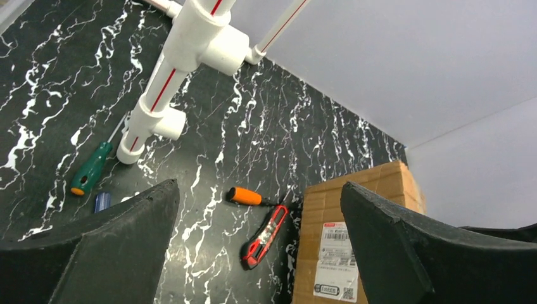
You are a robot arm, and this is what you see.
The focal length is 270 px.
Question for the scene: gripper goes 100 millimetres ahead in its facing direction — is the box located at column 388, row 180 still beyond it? Yes
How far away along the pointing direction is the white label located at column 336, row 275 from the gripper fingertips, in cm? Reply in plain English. The fingertips would come level with the white label located at column 336, row 275 after a forward move of 5.1 centimetres.
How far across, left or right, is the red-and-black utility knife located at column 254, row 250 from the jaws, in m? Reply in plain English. The left/right gap between the gripper fingers and the red-and-black utility knife located at column 254, row 250 measures 0.014 metres to the left.
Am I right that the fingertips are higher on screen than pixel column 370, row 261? Yes.
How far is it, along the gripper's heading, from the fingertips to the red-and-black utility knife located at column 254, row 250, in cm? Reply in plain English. Ignoring sideways offset, the red-and-black utility knife located at column 254, row 250 is ahead of the fingertips along the gripper's pointing direction by 9.8 centimetres.
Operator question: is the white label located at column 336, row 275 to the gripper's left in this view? No
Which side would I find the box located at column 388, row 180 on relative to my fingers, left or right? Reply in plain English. Relative to the gripper, the box located at column 388, row 180 is on the right.
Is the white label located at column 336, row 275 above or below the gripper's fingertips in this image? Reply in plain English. In the image, the white label located at column 336, row 275 is below the gripper's fingertips.
